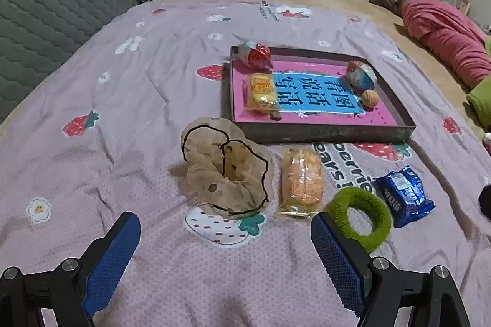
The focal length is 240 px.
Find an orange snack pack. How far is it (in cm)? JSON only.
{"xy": [301, 182], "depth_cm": 23.6}
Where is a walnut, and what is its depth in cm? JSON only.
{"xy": [371, 99], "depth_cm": 34.9}
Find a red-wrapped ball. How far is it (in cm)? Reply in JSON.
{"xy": [255, 54], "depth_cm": 39.8}
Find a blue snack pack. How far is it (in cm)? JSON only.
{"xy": [404, 196], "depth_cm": 21.5}
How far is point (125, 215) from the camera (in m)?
0.10
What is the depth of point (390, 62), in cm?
49.5
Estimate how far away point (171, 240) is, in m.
0.21
